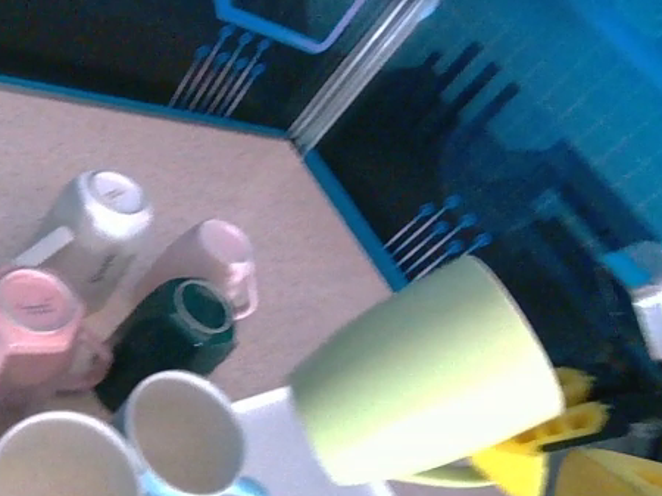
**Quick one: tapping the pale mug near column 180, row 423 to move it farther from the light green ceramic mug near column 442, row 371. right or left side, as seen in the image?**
right

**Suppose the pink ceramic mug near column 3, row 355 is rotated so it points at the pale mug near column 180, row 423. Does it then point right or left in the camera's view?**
right

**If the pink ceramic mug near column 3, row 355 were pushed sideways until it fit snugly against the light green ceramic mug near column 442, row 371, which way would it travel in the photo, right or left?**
right

